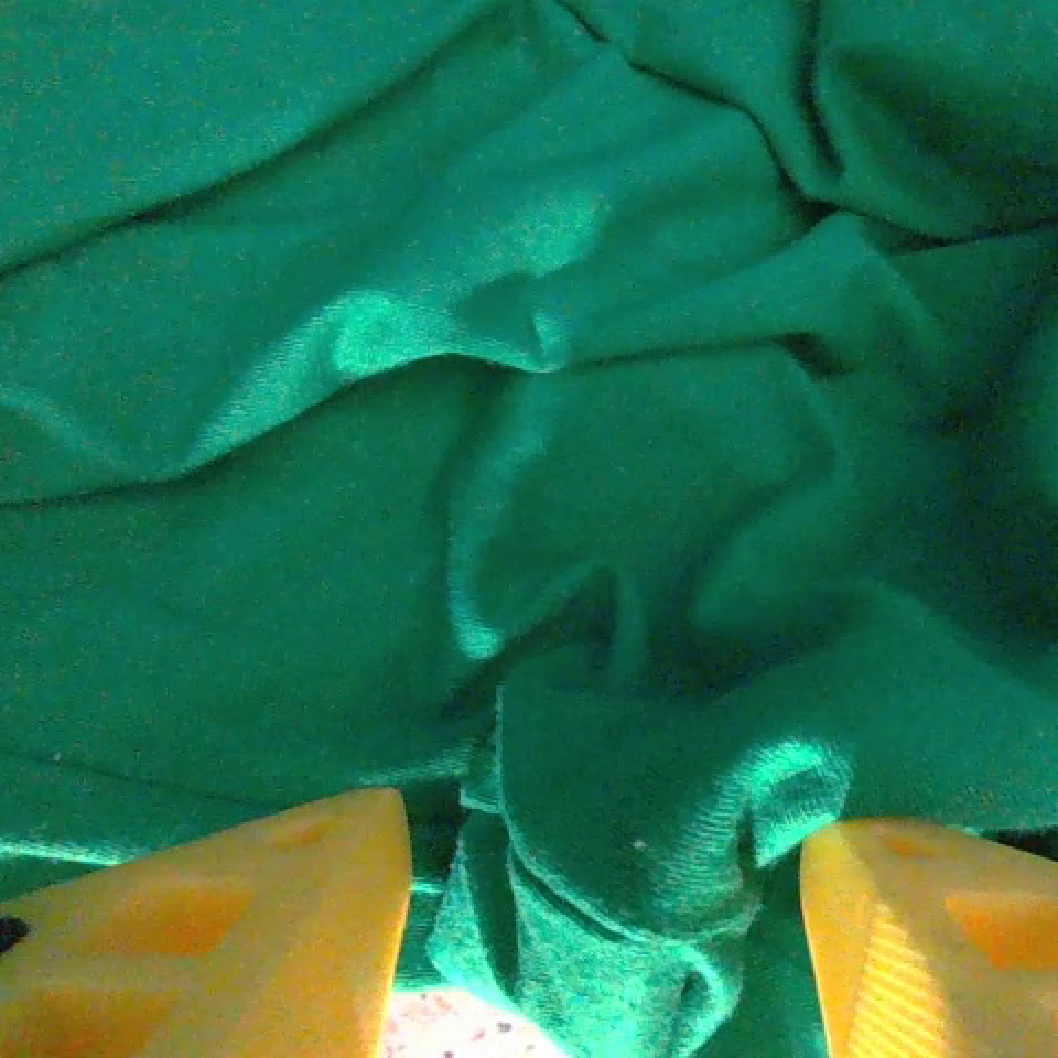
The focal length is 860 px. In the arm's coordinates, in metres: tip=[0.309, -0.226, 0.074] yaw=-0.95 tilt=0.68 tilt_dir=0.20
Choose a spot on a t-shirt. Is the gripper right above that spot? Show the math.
T-shirt: pixel (638, 860)
Where the gripper would land: (604, 843)
Error right in the picture ≈ 0.002 m
Error up in the picture ≈ 0.000 m
Picture right, in the arm's axes = (cos(yaw), sin(yaw)) = (cos(-0.95), sin(-0.95)) = (0.582, -0.813)
Picture up, in the arm's axes = (-sin(yaw), cos(yaw)) = (0.813, 0.582)
Move = error right × picture right + error up × picture up = 0.002 × (0.582, -0.813) + 0.000 × (0.813, 0.582) = (0.001, -0.002) m
Goal = tip + move = (0.309, -0.226) + (0.001, -0.002) = (0.310, -0.228) m
Length of the move = √(0.001² + (-0.002)²) = 0.002 m
Lined up (within 0.02 m)? 0.002 < 0.02, so yes
